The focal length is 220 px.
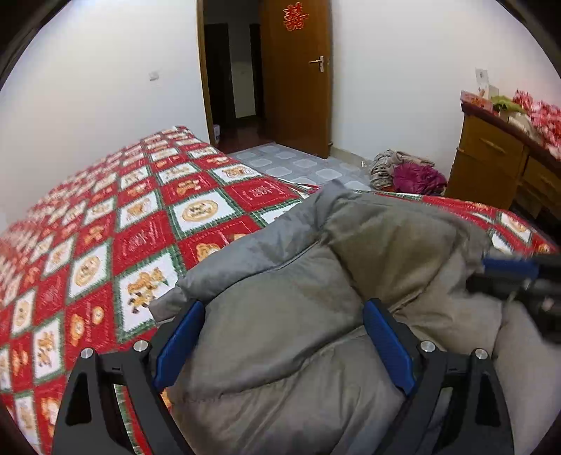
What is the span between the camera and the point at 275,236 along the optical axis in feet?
0.400

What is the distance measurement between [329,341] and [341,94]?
1958mm

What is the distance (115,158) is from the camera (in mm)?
620

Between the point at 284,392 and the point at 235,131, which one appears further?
the point at 235,131

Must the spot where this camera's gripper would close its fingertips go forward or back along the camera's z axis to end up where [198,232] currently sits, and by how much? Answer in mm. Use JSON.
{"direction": "forward", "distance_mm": 116}

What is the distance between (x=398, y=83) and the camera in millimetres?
1034

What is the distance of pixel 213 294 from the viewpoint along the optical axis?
0.348ft

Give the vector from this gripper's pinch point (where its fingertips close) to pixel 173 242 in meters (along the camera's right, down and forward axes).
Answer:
(-0.130, -0.034, 0.105)

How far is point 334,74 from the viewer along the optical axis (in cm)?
140.7

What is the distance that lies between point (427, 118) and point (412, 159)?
0.389 meters

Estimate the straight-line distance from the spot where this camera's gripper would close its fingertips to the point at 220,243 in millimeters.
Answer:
127

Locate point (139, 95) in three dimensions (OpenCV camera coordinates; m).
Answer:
(-1.194, -1.220, 1.185)

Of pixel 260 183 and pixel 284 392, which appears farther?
pixel 260 183

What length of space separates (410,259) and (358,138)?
1824 millimetres

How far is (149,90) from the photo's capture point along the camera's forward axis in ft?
4.009

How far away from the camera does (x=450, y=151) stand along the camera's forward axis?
0.997 metres

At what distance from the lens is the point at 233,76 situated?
109.79 inches

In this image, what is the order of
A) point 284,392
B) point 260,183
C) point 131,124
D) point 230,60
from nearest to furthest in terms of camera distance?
point 284,392
point 260,183
point 131,124
point 230,60

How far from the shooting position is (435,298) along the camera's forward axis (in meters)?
0.090

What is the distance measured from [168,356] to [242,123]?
396.5 centimetres

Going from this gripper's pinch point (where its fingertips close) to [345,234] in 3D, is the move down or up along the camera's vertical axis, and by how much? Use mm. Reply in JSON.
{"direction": "up", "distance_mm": 38}

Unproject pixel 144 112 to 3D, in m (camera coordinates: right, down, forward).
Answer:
(-1.170, -1.092, 1.308)

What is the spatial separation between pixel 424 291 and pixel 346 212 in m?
0.062

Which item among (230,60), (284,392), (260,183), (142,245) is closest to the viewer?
(284,392)

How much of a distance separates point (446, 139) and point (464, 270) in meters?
1.460

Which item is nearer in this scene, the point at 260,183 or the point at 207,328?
the point at 207,328

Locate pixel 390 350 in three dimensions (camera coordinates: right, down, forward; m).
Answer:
(0.043, 0.044, 0.071)
